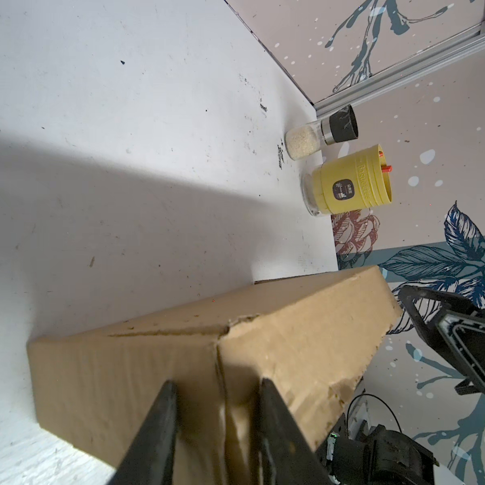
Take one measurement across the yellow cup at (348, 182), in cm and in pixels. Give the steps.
True size ≈ 10.3 cm
Opposite edges: (344, 157), (354, 209)
Apparent size = sqrt((354 - 344)^2 + (209 - 157)^2) = 53 px
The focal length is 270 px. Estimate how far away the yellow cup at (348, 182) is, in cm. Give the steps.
Distance from the camera = focal length * true size / apparent size = 270 * 10.3 / 53 = 52.5 cm
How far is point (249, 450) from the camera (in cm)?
8.0
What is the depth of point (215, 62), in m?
0.413
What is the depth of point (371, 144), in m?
0.766
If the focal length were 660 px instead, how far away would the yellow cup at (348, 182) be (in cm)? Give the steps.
Distance from the camera = focal length * true size / apparent size = 660 * 10.3 / 53 = 128.3 cm
